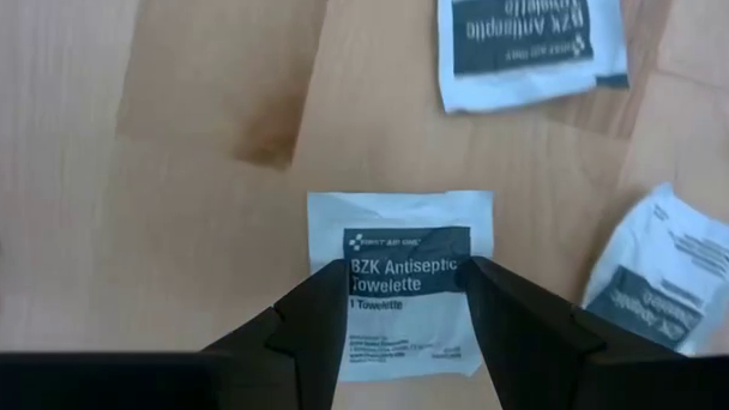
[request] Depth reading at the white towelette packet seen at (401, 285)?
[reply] Around 10.8 cm.
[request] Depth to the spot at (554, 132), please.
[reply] I'd say 10.8 cm.
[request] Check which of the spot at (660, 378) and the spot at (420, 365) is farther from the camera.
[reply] The spot at (420, 365) is the farther one.
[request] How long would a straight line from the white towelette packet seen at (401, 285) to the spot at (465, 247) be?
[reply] Roughly 2.1 cm.
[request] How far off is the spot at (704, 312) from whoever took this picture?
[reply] About 11.5 cm from the camera.
